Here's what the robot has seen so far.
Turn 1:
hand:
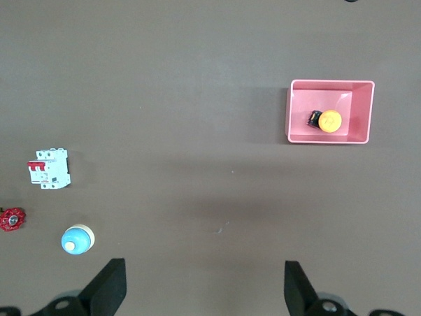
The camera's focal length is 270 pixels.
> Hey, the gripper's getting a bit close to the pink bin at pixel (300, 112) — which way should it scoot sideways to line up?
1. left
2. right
2.
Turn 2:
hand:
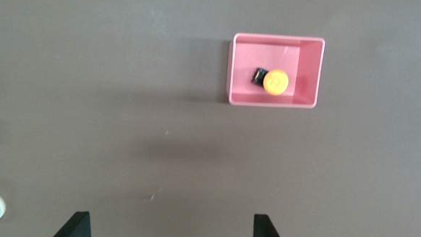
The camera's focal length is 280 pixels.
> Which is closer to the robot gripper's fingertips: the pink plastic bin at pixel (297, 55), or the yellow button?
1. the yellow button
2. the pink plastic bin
1.
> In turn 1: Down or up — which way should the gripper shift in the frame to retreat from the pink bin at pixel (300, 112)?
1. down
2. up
1.
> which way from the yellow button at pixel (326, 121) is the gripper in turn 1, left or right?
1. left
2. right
1.
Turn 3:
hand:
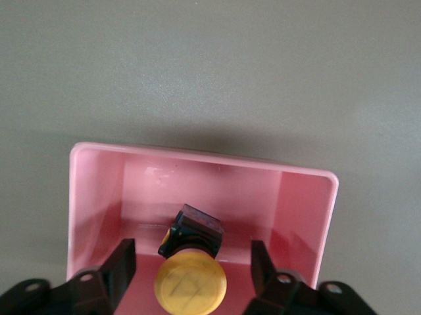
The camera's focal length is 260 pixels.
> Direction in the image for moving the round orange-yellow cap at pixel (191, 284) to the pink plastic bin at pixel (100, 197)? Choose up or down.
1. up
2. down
1.
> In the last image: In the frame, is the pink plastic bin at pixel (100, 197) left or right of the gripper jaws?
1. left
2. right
1.
